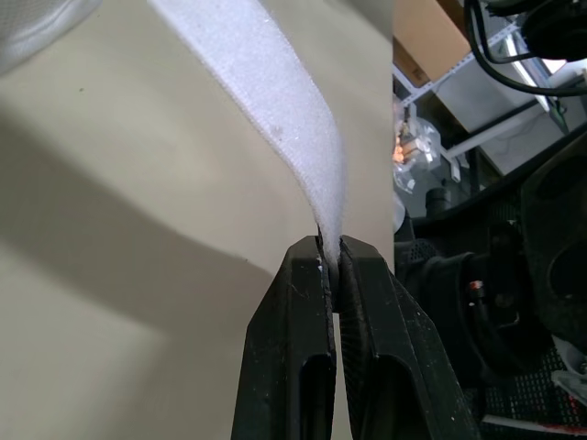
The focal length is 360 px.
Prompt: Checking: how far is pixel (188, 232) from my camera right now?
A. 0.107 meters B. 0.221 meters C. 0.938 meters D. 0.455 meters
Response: A. 0.107 meters

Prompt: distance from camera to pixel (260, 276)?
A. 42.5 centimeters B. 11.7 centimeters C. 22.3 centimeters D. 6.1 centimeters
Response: B. 11.7 centimeters

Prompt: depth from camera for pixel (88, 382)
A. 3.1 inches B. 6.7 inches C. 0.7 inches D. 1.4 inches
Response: A. 3.1 inches

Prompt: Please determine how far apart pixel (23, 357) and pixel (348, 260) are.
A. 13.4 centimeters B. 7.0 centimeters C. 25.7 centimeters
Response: B. 7.0 centimeters

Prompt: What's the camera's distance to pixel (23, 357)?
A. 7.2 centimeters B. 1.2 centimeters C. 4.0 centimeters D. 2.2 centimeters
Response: A. 7.2 centimeters

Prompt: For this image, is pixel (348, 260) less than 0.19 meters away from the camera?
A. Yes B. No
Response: A. Yes

